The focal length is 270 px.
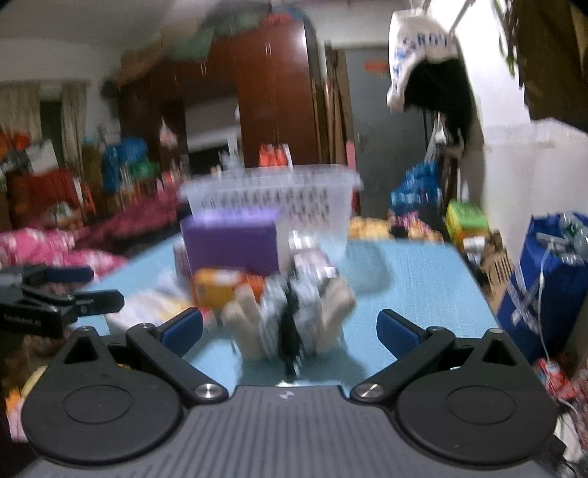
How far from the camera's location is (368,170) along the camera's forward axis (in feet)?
8.573

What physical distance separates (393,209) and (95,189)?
11.281 feet

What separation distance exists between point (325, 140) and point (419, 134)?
96.4 centimetres

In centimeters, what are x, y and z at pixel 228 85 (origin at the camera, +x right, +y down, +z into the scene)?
(-64.8, -164.3, 239.4)

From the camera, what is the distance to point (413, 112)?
230.6cm

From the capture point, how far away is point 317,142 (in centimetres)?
238.4

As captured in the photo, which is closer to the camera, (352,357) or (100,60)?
(352,357)

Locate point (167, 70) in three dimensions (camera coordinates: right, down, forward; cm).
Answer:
(-146.0, -206.2, 247.2)

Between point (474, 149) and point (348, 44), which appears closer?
point (474, 149)

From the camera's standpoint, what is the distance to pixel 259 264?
0.917 feet

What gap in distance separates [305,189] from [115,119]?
4.110m

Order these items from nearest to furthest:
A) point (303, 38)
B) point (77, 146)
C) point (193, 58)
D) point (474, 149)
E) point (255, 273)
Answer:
1. point (255, 273)
2. point (474, 149)
3. point (303, 38)
4. point (193, 58)
5. point (77, 146)

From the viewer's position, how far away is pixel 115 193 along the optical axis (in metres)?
2.757

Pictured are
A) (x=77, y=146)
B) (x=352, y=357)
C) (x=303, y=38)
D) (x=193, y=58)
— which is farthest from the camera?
(x=77, y=146)

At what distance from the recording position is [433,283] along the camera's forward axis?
34.1cm

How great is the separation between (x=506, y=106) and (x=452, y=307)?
0.955 metres

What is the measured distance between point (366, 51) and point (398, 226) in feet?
6.880

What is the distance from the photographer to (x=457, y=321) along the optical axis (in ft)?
0.835

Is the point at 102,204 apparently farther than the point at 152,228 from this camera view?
Yes

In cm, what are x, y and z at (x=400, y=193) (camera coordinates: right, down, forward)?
(67.8, -33.6, 161.1)

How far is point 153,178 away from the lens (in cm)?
290.6

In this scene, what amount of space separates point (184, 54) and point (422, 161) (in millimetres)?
2840

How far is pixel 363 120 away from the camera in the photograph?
2.451 meters
